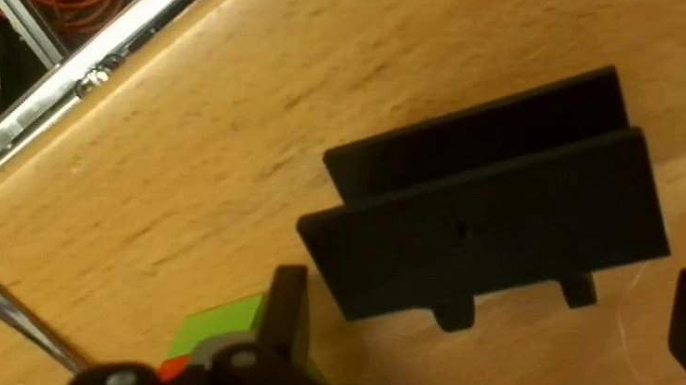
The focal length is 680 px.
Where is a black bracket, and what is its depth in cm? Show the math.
Position in the image: (499, 199)
Edge pixels: (319, 268), (651, 170)
Size in pixels = √((651 − 319)² + (268 − 170)²) = 346 px
Real size ≈ 7.8 cm
Distance = focal length × real size / size in pixels = 680 × 7.8 / 346 = 15.3 cm
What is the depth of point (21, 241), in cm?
21.8
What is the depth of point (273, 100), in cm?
17.7
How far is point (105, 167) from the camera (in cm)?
19.7
